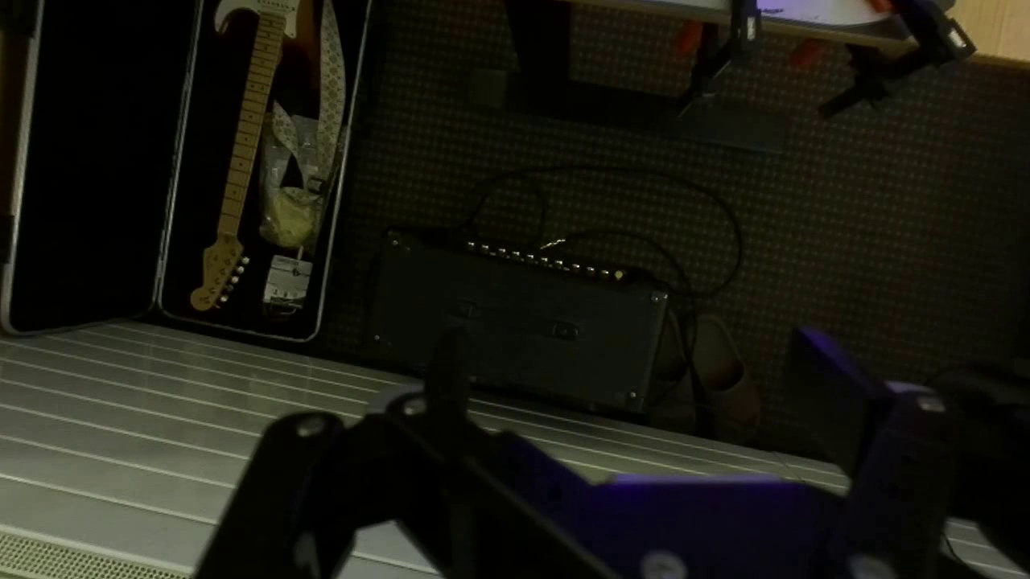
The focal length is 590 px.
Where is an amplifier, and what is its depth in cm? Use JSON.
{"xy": [559, 316], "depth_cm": 96.6}
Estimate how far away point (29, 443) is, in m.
0.646
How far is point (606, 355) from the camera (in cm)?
96.3
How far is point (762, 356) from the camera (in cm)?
127.9
